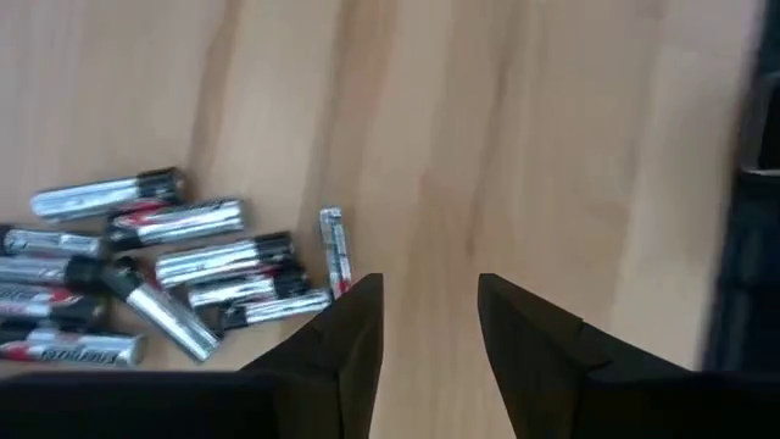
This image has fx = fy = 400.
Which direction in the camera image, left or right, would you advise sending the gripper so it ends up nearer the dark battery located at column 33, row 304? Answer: left
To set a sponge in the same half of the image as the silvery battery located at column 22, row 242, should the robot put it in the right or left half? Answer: left
